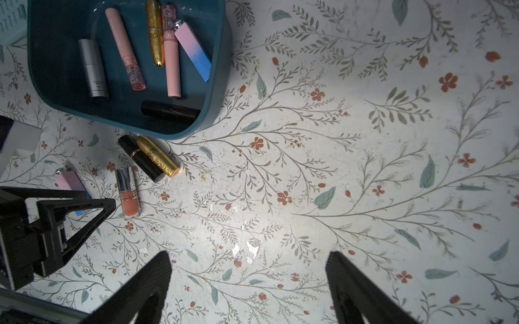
From the wrist camera view, how far is the slim gold tube at (148,146) from the fingertips?
Options: 49 cm | 23 cm
Answer:
23 cm
Shift needed to aim at the pink gloss tube at (112,14), excluding any forward motion?
Options: right: 19 cm, up: 14 cm | right: 19 cm, down: 14 cm | left: 19 cm, down: 14 cm | left: 19 cm, up: 14 cm
Answer:
left: 19 cm, up: 14 cm
How far in front of the end effector tip, along its axis, is the pink gloss tube at (112,14)?
Options: 23 cm | 13 cm
Answer:
23 cm
